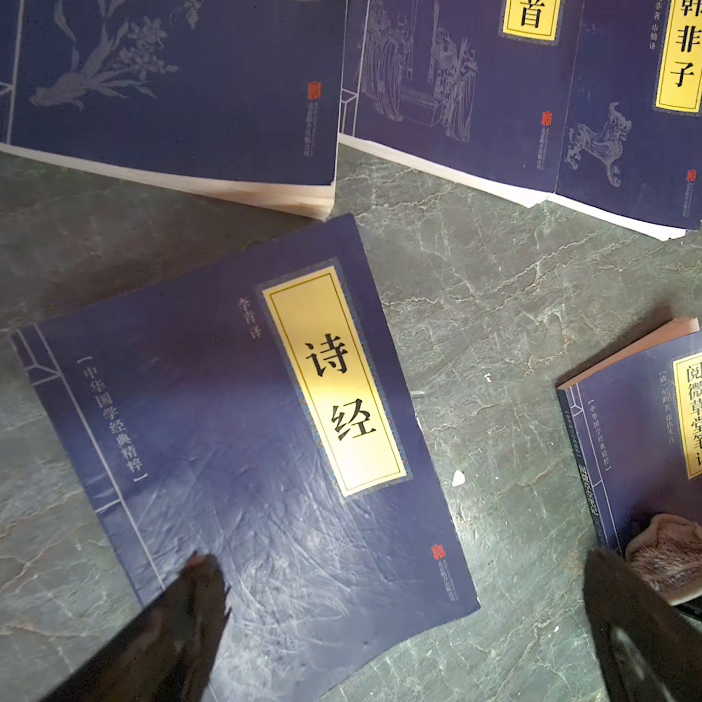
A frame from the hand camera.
**Question:** Does aligning the hand with the book at pixel [224, 393] involve moving right?
**Answer:** no

**Question:** to point at the cover at pixel [196, 89] how must the gripper move in left right and up down
**Answer:** 3.3 inches to the left, 4.1 inches up

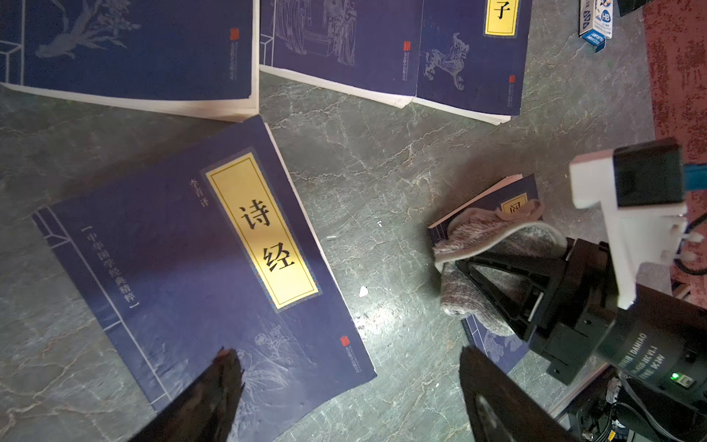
**Question:** Does aligning the hand with the cover at pixel [148, 49] involve moving right?
**Answer:** no

**Question:** to point at the book at pixel [187, 249] how must the gripper move in left right and up down
**Answer:** 3.7 inches to the left, 0.4 inches up

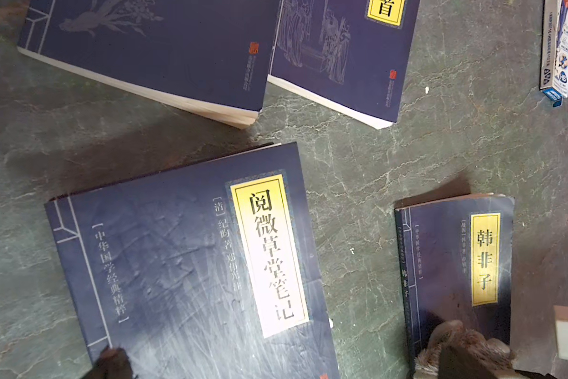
**Question:** Does aligning the hand with the book at pixel [186, 247] involve moving right?
**Answer:** no

**Question:** to point at the cover at pixel [154, 3] how must the gripper move in left right and up down
**Answer:** 3.1 inches to the left, 3.5 inches up

